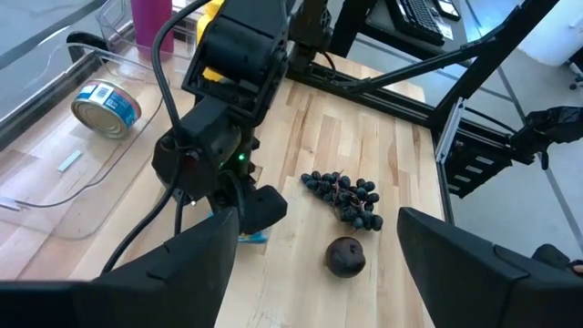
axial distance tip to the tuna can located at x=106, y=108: 12.7 in
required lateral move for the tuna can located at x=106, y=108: left
